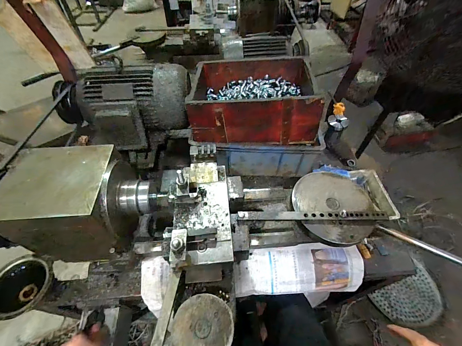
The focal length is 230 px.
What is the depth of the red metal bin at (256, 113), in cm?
69.4
